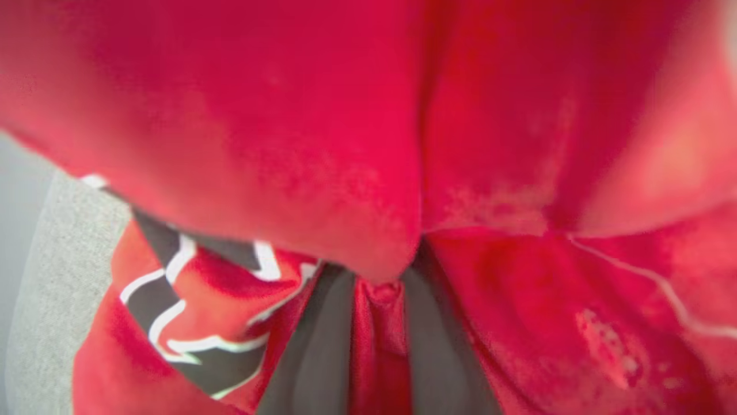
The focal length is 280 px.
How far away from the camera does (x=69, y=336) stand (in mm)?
114

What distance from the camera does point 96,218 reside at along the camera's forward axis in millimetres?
110
